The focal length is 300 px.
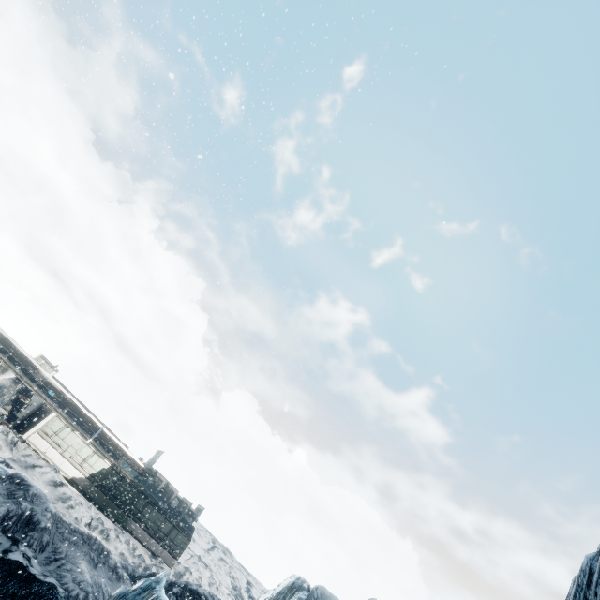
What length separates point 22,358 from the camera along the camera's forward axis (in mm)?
29516

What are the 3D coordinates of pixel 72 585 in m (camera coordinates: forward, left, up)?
(12.37, 9.37, -11.77)

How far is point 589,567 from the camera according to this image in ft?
52.7

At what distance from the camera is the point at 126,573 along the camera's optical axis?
1800 centimetres

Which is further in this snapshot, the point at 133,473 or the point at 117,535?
the point at 133,473

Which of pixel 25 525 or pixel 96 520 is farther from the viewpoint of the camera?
pixel 96 520

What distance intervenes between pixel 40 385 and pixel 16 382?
9.31ft

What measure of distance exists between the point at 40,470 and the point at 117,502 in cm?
807

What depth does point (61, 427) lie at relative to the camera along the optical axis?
90.7 feet

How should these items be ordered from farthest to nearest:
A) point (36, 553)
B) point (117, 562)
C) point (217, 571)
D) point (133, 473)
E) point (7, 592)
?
1. point (217, 571)
2. point (133, 473)
3. point (117, 562)
4. point (36, 553)
5. point (7, 592)

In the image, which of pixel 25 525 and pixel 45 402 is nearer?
pixel 25 525

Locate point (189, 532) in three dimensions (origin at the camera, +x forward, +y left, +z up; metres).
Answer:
(30.98, 11.38, -23.96)

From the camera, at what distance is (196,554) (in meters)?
39.8

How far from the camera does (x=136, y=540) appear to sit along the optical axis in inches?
1122

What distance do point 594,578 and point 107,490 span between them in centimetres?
3548

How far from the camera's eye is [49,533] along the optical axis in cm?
1390

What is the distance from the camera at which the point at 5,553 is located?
11727 millimetres

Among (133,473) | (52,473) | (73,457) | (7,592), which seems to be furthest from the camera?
(133,473)

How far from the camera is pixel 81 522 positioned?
2223cm

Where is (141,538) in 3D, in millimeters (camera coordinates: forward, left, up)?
(28219, 14947, -22443)

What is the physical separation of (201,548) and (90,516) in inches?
1108

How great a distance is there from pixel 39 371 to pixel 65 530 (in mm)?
21468

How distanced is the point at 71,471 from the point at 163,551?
11.6m
